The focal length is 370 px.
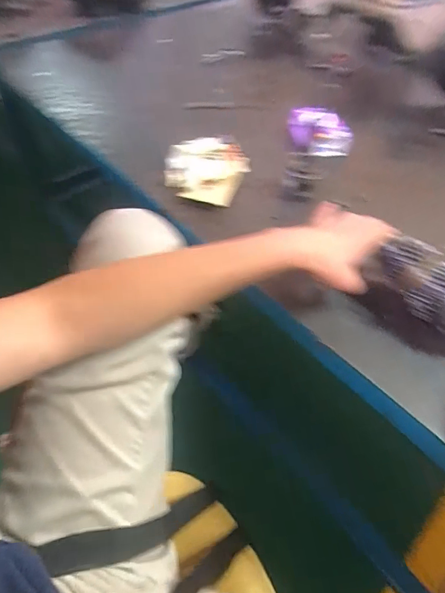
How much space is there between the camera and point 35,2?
133.9 centimetres

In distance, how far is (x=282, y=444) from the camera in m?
0.792

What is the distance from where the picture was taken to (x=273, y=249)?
1.288ft

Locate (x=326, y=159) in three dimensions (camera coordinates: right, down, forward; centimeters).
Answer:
(19.4, -25.7, 68.1)

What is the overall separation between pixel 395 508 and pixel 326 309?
1.536 ft

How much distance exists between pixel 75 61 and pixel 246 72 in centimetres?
46.4

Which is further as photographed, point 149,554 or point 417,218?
point 417,218

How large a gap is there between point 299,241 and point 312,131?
0.364 metres

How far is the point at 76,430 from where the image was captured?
39.0cm

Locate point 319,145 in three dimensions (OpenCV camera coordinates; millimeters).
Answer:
(179, -280, 671)

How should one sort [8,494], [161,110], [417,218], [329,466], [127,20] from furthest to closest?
[127,20] > [161,110] > [329,466] > [417,218] > [8,494]

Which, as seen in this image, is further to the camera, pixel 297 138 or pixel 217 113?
pixel 217 113

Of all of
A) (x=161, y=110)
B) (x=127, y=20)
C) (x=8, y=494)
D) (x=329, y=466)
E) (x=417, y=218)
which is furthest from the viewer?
(x=127, y=20)

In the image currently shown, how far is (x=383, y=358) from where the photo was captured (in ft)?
1.452

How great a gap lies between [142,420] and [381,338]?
0.297 metres

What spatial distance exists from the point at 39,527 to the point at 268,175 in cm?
58.2

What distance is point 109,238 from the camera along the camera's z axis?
430 millimetres

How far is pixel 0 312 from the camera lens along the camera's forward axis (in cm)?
30.7

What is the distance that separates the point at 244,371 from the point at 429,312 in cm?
45.2

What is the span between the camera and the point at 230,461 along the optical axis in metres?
0.819

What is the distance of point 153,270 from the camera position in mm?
355

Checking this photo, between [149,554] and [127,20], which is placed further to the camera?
[127,20]

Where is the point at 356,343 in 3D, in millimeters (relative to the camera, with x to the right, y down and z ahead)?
(161, 56, 453)
